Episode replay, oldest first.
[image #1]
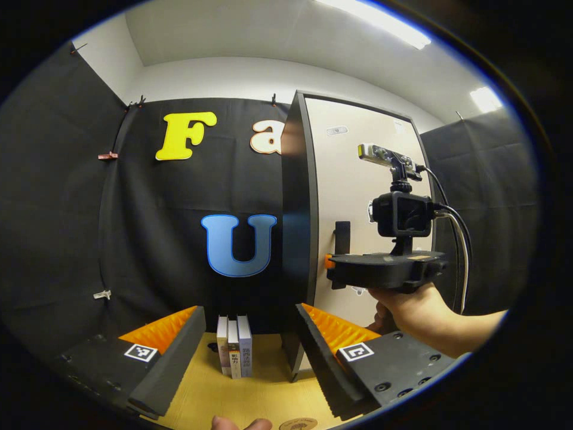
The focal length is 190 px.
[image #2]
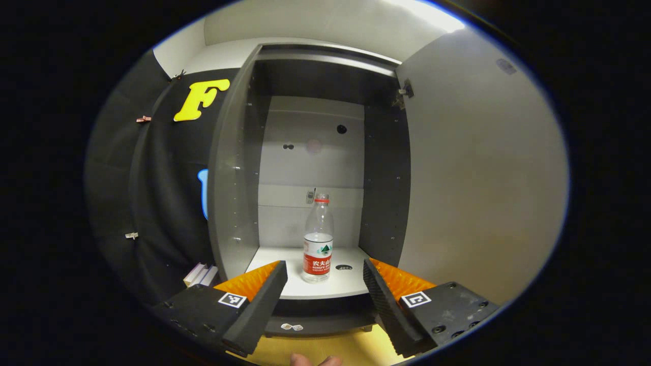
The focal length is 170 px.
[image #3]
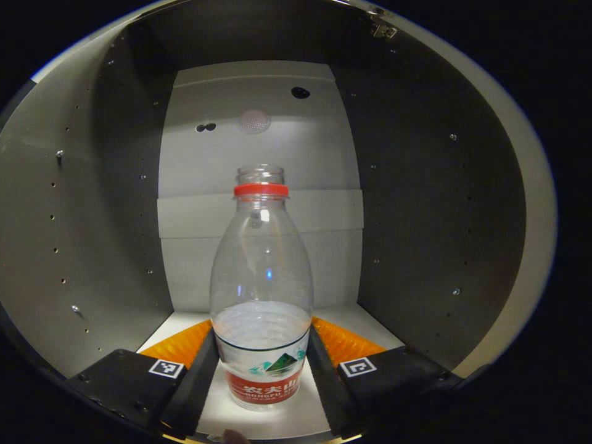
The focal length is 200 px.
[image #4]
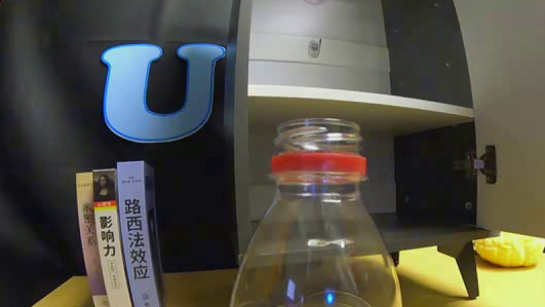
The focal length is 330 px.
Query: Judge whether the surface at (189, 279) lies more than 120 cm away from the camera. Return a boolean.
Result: False
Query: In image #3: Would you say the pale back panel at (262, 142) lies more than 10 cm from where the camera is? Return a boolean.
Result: True
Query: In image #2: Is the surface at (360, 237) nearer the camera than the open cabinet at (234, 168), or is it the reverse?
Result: open cabinet at (234, 168)
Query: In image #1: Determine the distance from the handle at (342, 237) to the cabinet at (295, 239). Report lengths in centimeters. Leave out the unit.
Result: 16.4
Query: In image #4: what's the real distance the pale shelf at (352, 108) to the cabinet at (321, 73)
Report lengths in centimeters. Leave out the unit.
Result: 31.2
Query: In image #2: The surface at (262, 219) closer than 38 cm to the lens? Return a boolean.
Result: False
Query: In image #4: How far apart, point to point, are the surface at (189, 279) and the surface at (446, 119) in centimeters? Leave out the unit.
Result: 59.8
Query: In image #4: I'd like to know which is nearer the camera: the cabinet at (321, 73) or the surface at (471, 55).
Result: surface at (471, 55)
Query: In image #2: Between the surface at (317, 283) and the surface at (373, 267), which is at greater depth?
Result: surface at (317, 283)
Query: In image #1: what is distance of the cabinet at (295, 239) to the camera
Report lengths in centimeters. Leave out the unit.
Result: 49.2
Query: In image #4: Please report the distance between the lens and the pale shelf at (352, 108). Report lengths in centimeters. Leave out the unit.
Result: 41.2
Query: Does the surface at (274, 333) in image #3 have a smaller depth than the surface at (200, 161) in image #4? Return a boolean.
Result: True
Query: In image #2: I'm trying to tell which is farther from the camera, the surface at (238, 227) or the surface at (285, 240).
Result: surface at (285, 240)
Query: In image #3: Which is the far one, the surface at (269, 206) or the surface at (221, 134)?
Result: surface at (221, 134)
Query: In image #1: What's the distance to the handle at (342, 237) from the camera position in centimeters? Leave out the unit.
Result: 35.5
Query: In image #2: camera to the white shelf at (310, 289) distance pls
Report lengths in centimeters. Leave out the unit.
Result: 28.4
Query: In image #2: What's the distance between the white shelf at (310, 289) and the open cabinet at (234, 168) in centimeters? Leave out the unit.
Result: 32.7
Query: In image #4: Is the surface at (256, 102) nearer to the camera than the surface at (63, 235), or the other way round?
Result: surface at (256, 102)
